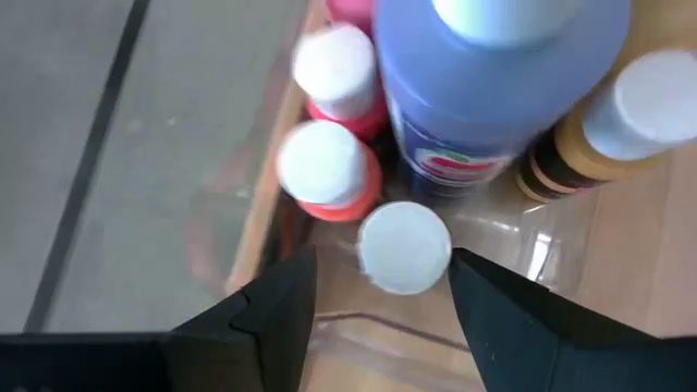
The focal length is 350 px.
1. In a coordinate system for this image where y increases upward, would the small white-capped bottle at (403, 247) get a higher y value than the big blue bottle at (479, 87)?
No
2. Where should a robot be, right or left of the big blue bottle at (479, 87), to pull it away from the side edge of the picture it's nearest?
Left
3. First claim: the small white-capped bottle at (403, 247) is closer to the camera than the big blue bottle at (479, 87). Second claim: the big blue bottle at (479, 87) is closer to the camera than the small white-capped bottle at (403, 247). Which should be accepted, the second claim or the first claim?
The second claim
